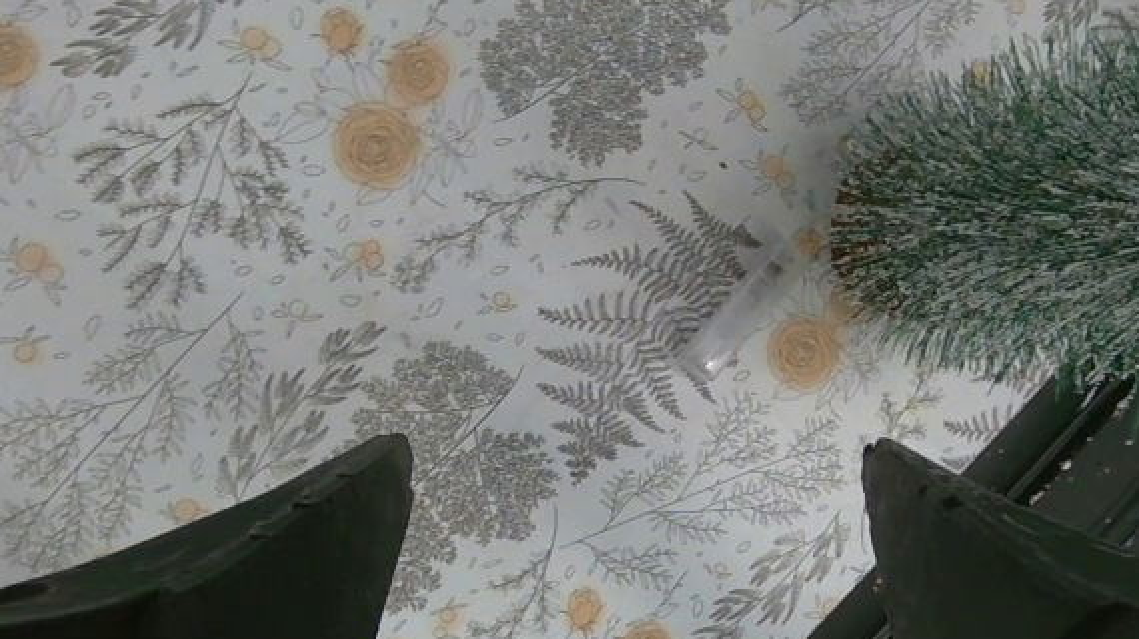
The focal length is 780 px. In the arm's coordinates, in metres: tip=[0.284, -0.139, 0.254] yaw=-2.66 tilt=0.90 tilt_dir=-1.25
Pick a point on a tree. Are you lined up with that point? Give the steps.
Tree: at (1064, 208)
Going straight down, the gripper lands at: (544, 403)
Error right in the picture ≈ 0.137 m
Error up in the picture ≈ 0.065 m
Picture right, in the arm's axes = (cos(yaw), sin(yaw)) = (cos(-2.66), sin(-2.66)) = (-0.886, -0.463)
Picture up, in the arm's axes = (-sin(yaw), cos(yaw)) = (0.463, -0.886)
Move = error right × picture right + error up × picture up = 0.137 × (-0.886, -0.463) + 0.065 × (0.463, -0.886) = (-0.091, -0.121) m
Target = tip + move = (0.284, -0.139) + (-0.091, -0.121) = (0.193, -0.260) m
Distance to move = √((-0.091)² + (-0.121)²) = 0.151 m
Lined up (within 0.02 m)? 0.151 ≥ 0.02, so no
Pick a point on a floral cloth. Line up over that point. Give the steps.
Floral cloth: at (392, 150)
Going straight down, the gripper lands at: (544, 403)
Error right in the picture ≈ -0.073 m
Error up in the picture ≈ 0.121 m
Picture right, in the arm's axes = (cos(yaw), sin(yaw)) = (cos(-2.66), sin(-2.66)) = (-0.886, -0.463)
Picture up, in the arm's axes = (-sin(yaw), cos(yaw)) = (0.463, -0.886)
Move = error right × picture right + error up × picture up = -0.073 × (-0.886, -0.463) + 0.121 × (0.463, -0.886) = (0.121, -0.073) m
Target = tip + move = (0.284, -0.139) + (0.121, -0.073) = (0.405, -0.212) m
Distance to move = √(0.121² + (-0.073)²) = 0.141 m
Already lined up (within 0.02 m)? 0.141 ≥ 0.02, so no
